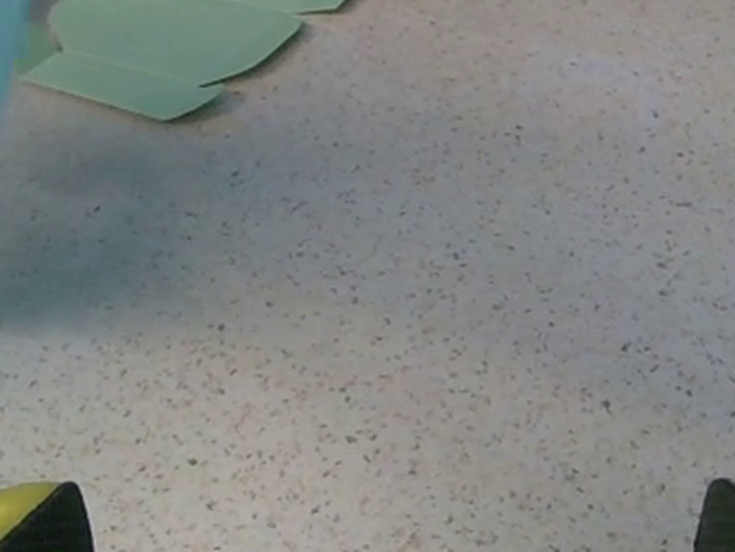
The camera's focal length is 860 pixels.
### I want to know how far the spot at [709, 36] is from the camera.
52cm from the camera.

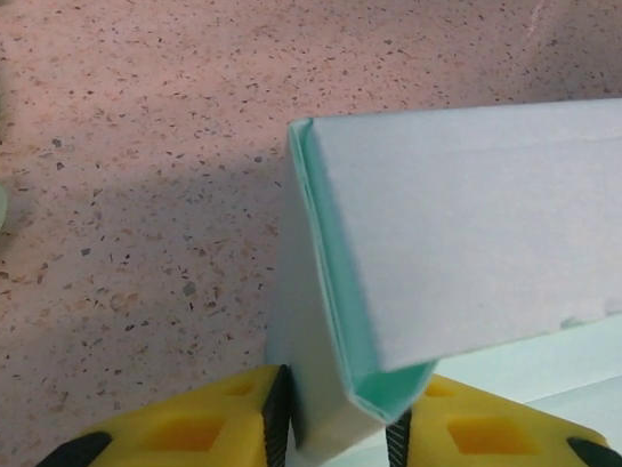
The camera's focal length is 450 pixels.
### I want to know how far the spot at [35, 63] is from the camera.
20cm from the camera.

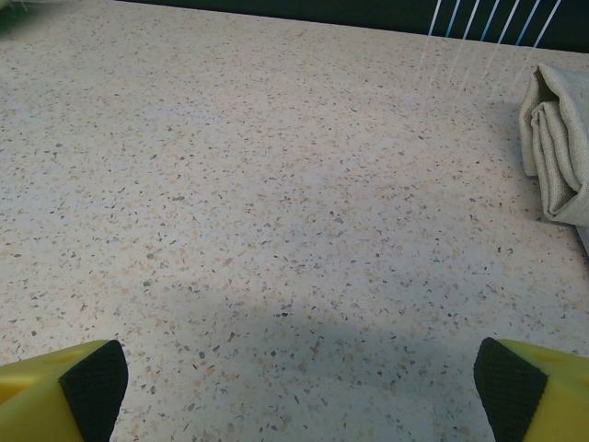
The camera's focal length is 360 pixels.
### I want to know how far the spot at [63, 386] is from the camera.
7cm from the camera.

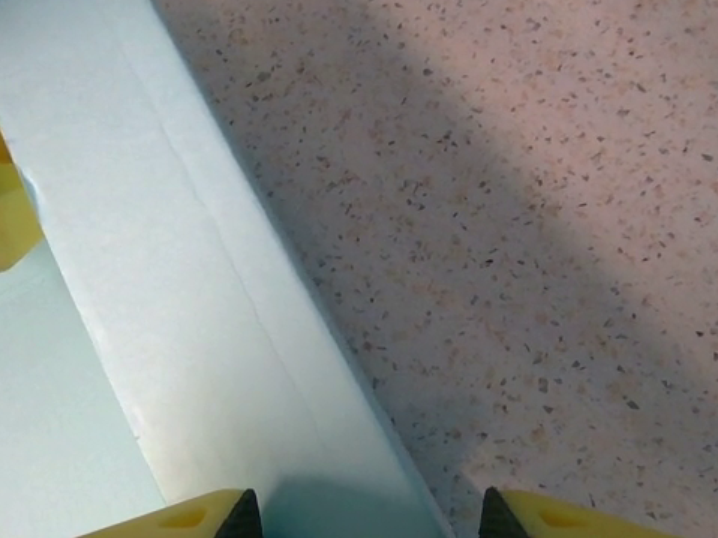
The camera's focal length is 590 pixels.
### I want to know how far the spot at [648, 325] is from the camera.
19cm from the camera.

